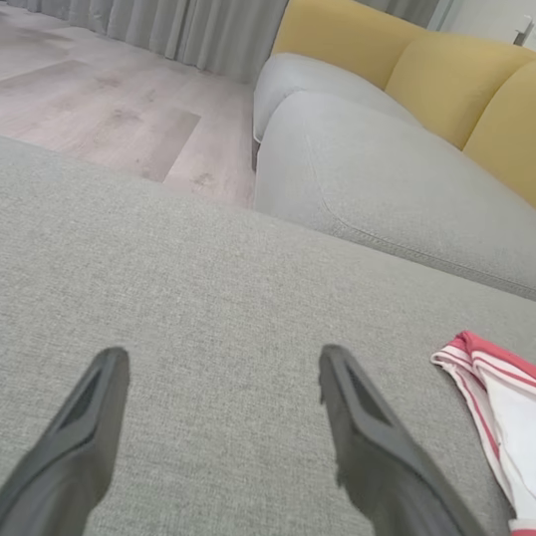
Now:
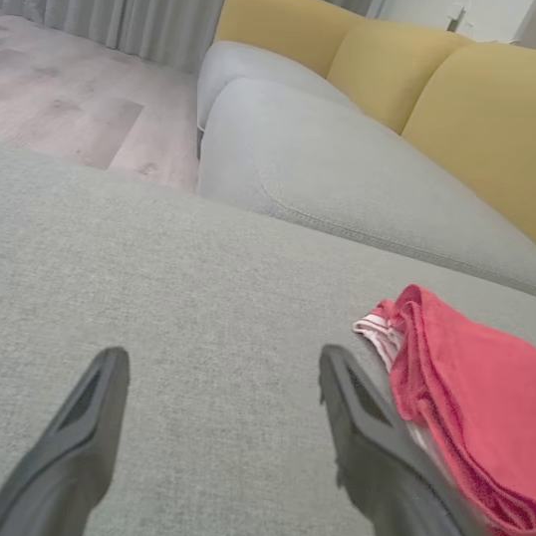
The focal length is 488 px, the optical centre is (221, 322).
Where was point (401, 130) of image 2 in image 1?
[462, 146]
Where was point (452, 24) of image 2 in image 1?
[519, 37]
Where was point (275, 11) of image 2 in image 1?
[335, 23]
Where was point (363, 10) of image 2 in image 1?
[424, 22]
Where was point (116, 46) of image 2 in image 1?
[174, 57]
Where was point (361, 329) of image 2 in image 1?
[439, 361]
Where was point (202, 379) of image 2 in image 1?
[286, 406]
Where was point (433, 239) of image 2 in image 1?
[500, 263]
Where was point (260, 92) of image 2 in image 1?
[320, 106]
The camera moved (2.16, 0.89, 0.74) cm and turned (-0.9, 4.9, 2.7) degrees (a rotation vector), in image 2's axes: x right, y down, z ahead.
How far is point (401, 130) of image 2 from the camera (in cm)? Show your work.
Same point in image 1: (462, 146)
Lens distortion: small
Corrected for the turn = (462, 146) rotated by (0.9, -4.9, -2.7) degrees = (405, 134)
Disparity in x = 405 - 401 = 4 px, too small to triangulate
Depth: about 164.1 cm
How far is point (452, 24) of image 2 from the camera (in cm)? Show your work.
Same point in image 1: (519, 37)
Lens distortion: too large to triangulate
Depth: about 206.0 cm
